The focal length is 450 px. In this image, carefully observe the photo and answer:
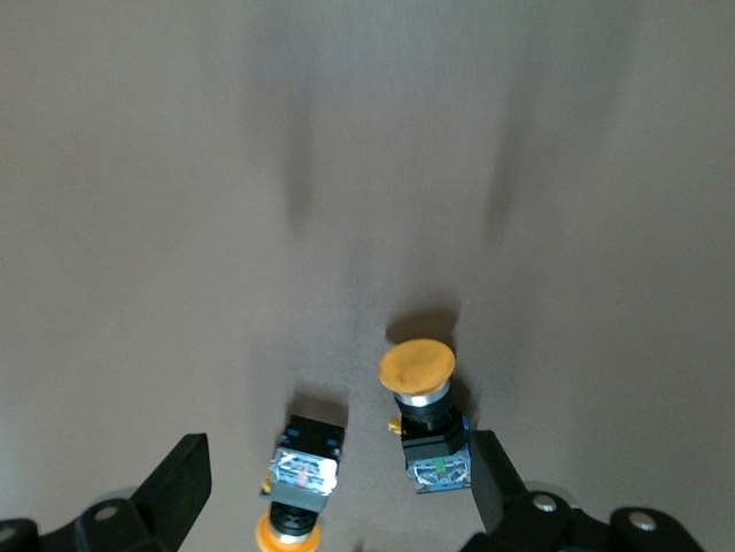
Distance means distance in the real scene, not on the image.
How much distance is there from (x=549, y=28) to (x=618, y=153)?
0.061 metres

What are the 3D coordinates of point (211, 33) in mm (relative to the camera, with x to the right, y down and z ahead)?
(-69, -106, 191)

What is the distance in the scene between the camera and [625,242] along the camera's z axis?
207 mm

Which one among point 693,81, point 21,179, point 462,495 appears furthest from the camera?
point 462,495

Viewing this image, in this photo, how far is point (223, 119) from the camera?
0.203 meters

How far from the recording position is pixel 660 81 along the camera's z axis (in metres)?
0.182

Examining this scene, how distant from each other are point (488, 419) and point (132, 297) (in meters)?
0.208

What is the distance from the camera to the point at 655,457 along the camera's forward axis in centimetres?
24.8

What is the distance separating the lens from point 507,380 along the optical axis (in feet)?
0.786

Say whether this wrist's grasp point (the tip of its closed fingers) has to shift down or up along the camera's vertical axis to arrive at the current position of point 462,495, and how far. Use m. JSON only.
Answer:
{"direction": "down", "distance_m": 0.073}

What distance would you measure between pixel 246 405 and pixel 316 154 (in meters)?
0.151

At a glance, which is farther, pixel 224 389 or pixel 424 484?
pixel 224 389

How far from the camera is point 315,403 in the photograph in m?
0.256

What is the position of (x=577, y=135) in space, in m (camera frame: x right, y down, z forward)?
(0.090, -0.062, 0.193)

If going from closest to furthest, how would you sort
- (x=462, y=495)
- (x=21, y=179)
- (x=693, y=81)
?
(x=693, y=81) < (x=21, y=179) < (x=462, y=495)

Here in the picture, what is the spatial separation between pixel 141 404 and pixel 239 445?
6.4 cm

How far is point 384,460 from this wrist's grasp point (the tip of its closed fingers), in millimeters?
117

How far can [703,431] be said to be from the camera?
0.239 metres

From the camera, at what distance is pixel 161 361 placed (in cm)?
25.5

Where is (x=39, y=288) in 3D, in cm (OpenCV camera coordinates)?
(-18.3, 0.6, 24.4)

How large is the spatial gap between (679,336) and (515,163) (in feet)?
0.403

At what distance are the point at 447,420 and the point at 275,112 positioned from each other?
0.173m

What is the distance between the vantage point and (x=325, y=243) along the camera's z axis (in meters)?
0.221

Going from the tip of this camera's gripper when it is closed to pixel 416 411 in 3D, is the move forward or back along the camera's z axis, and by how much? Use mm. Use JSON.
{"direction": "forward", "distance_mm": 56}

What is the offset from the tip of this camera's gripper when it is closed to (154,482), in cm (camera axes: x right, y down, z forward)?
(-4.7, -0.5, -4.6)

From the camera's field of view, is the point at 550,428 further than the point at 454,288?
Yes

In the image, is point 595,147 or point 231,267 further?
point 231,267
